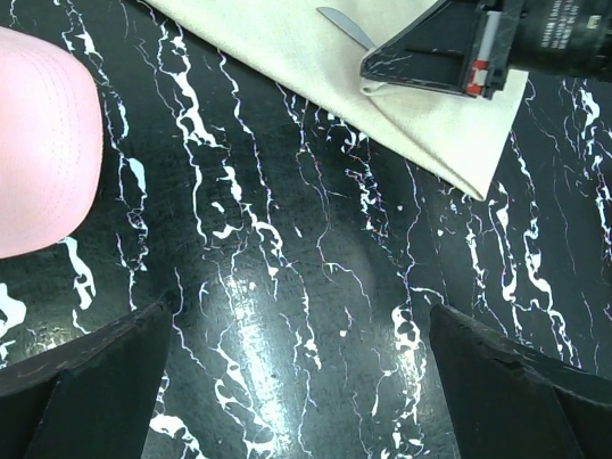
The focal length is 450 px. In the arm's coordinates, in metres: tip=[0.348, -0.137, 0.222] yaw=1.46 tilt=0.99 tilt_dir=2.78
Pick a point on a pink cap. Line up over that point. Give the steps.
Pink cap: at (6, 147)
Going straight down, the gripper lands at: (209, 297)
Gap right in the image ≈ -0.131 m
Gap up in the image ≈ 0.089 m
Image right, in the arm's axes = (cos(yaw), sin(yaw)) = (cos(1.46), sin(1.46)) = (0.111, 0.994)
Image up, in the arm's axes = (-sin(yaw), cos(yaw)) = (-0.994, 0.111)
Move = gap right × image right + gap up × image up = -0.131 × (0.111, 0.994) + 0.089 × (-0.994, 0.111) = (-0.103, -0.120) m
Target = tip + move = (0.348, -0.137) + (-0.103, -0.120) = (0.245, -0.257) m
Distance to move = √((-0.103)² + (-0.120)²) = 0.158 m
Lined up to begin with (within 0.02 m)? 0.158 ≥ 0.02, so no
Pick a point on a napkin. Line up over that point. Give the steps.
Napkin: at (319, 44)
Going straight down, the gripper lands at: (209, 297)
Gap right in the image ≈ 0.086 m
Gap up in the image ≈ 0.219 m
Image right, in the arm's axes = (cos(yaw), sin(yaw)) = (cos(1.46), sin(1.46)) = (0.111, 0.994)
Image up, in the arm's axes = (-sin(yaw), cos(yaw)) = (-0.994, 0.111)
Move = gap right × image right + gap up × image up = 0.086 × (0.111, 0.994) + 0.219 × (-0.994, 0.111) = (-0.208, 0.110) m
Target = tip + move = (0.348, -0.137) + (-0.208, 0.110) = (0.140, -0.027) m
Distance to move = √((-0.208)² + 0.110²) = 0.235 m
Lined up to begin with (within 0.02 m)? 0.235 ≥ 0.02, so no
